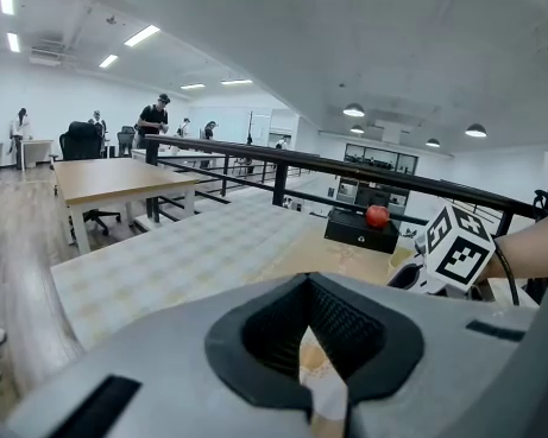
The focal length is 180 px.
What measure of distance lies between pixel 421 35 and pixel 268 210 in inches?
170.05

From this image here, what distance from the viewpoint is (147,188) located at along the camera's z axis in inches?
36.35

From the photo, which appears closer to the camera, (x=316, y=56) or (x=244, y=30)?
(x=244, y=30)

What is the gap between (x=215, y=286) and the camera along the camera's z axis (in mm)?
368

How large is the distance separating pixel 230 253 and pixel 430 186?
3.122 feet

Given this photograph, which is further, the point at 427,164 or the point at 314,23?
the point at 427,164

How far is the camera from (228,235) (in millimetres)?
566

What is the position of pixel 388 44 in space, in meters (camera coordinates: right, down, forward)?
(2.239, -3.552, 2.134)

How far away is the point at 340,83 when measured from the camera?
421.1 centimetres

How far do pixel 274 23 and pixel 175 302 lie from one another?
3848 millimetres

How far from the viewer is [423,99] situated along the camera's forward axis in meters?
3.487

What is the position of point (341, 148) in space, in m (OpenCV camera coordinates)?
(2.946, -3.058, 7.096)

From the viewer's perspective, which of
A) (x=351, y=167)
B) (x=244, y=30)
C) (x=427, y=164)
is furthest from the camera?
(x=427, y=164)

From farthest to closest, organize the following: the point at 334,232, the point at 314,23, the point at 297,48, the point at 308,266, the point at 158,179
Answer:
the point at 297,48
the point at 314,23
the point at 158,179
the point at 334,232
the point at 308,266

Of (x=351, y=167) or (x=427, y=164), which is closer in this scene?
(x=351, y=167)

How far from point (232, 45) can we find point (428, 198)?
850.5 centimetres

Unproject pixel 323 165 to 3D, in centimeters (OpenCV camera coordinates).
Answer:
(26.7, -28.7, 91.4)

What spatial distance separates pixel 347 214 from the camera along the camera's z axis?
0.674 meters

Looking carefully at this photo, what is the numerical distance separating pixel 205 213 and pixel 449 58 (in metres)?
5.130

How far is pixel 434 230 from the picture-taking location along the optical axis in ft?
0.606

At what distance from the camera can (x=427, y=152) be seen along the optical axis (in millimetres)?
5661

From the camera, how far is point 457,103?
2.918 metres

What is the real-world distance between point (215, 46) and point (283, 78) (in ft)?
6.326
